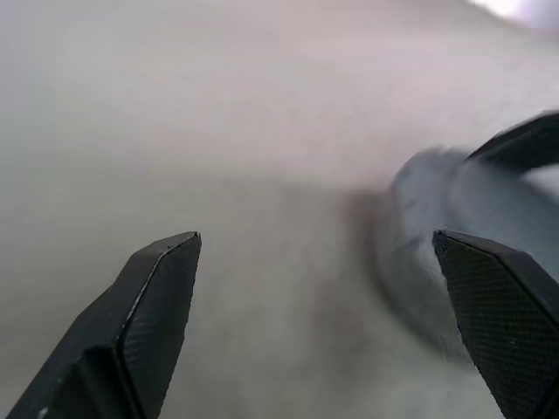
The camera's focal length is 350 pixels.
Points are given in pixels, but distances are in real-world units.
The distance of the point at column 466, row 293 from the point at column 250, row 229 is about 9 centimetres.
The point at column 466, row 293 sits 8 centimetres from the camera.
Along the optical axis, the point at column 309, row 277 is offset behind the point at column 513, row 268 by 7 centimetres.
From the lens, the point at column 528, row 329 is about 6 centimetres away.
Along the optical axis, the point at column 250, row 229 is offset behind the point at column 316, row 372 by 4 centimetres.
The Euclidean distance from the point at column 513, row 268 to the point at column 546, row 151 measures 11 centimetres.
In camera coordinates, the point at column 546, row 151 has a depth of 14 centimetres.
